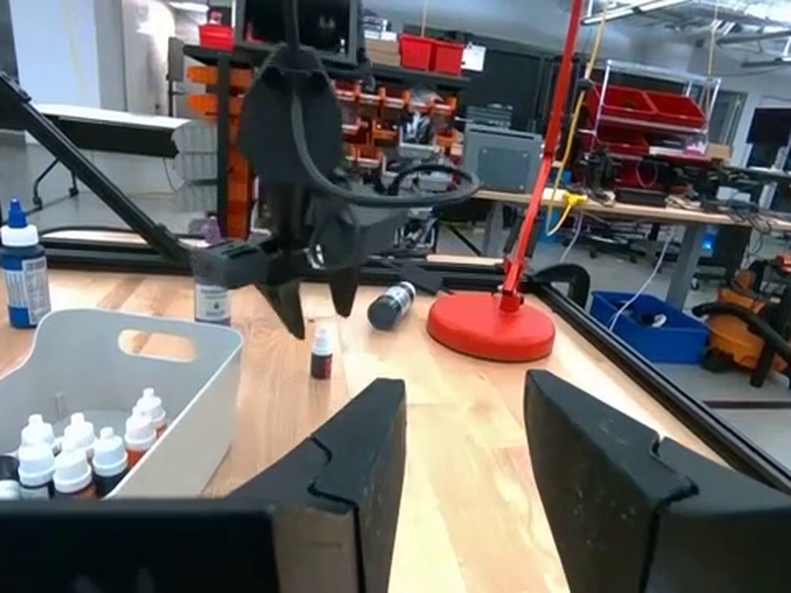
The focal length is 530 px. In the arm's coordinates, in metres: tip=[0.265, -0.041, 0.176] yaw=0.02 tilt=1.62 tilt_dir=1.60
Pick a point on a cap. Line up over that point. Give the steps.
Cap: at (109, 452)
Where the gripper would land: below the image
Error right in the image ≈ -0.164 m
Error up in the image ≈ 0.153 m
Image right, in the arm's axes = (cos(yaw), sin(yaw)) = (cos(0.02), sin(0.02)) = (1.000, 0.020)
Image up, in the arm's axes = (-sin(yaw), cos(yaw)) = (-0.020, 1.000)
Move = error right × image right + error up × image up = -0.164 × (1.000, 0.020) + 0.153 × (-0.020, 1.000) = (-0.167, 0.150) m
Target = tip + move = (0.265, -0.041) + (-0.167, 0.150) = (0.098, 0.109) m
Length of the move = √((-0.167)² + 0.150²) = 0.224 m
Lined up before the move (within 0.02 m)? 0.224 ≥ 0.02, so no
